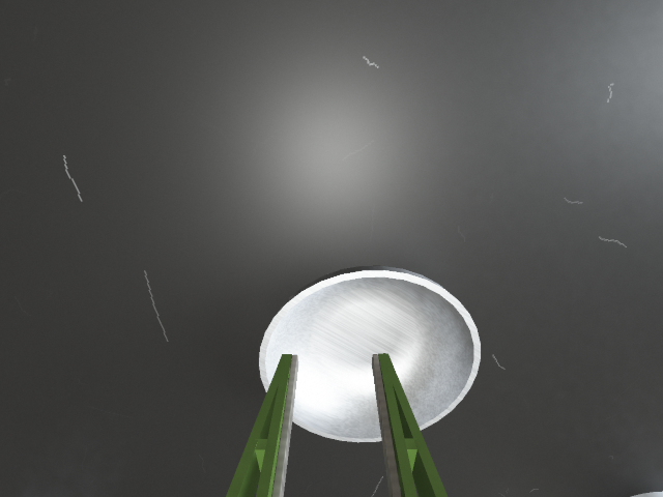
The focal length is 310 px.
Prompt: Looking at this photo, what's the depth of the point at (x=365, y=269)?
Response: 5 in, roughly.

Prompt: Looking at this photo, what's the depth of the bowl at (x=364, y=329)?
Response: 7 in, roughly.

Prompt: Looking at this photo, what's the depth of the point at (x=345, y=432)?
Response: 6 in, roughly.

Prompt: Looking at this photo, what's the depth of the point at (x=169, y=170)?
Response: 5 in, roughly.

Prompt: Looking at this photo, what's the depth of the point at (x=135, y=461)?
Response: 8 in, roughly.

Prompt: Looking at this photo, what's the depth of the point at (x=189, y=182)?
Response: 5 in, roughly.

